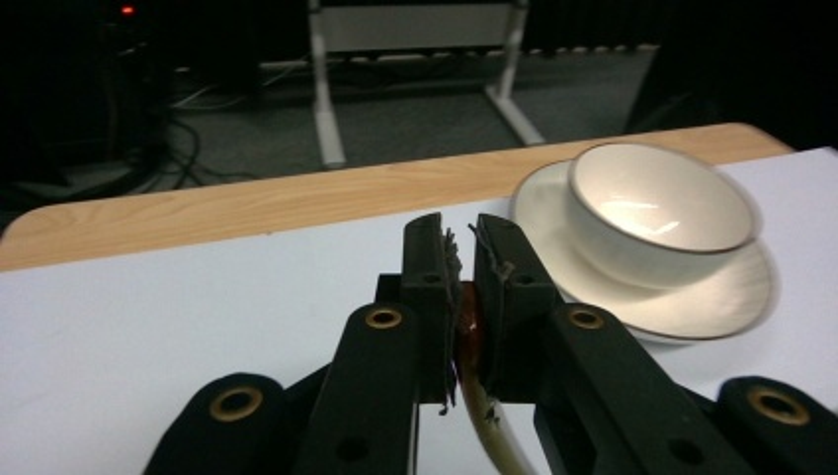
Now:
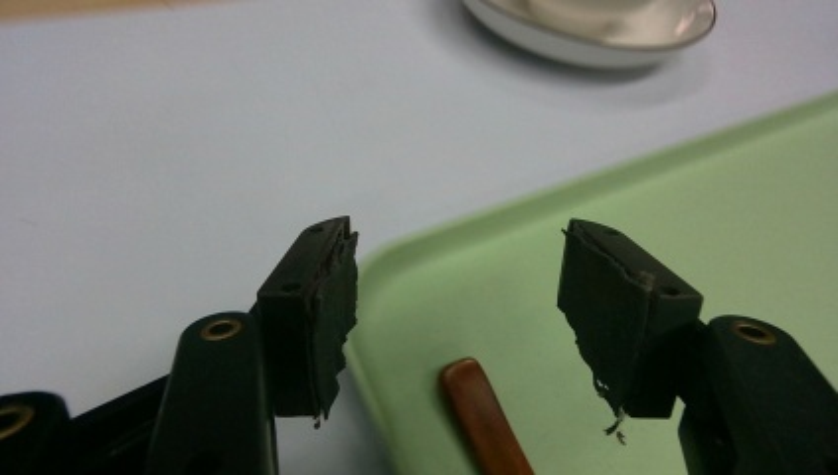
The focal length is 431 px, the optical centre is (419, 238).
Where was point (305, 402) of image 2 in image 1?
on the gripper
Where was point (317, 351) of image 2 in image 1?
on the gripper
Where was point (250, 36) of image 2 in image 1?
[329, 269]
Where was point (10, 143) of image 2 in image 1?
[127, 385]
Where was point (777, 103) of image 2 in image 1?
out of view
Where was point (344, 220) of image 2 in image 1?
on the gripper
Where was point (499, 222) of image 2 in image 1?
out of view
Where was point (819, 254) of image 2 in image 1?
out of view
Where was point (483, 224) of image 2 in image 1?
out of view
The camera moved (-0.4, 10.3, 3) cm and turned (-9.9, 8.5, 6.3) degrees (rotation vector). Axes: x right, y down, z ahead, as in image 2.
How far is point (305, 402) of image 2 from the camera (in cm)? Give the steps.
Same point in image 1: it moves with the camera, so can't triangulate
Depth by eye: about 7.8 cm
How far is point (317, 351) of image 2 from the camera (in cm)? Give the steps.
Same point in image 1: it moves with the camera, so can't triangulate
Depth by eye: about 7.6 cm
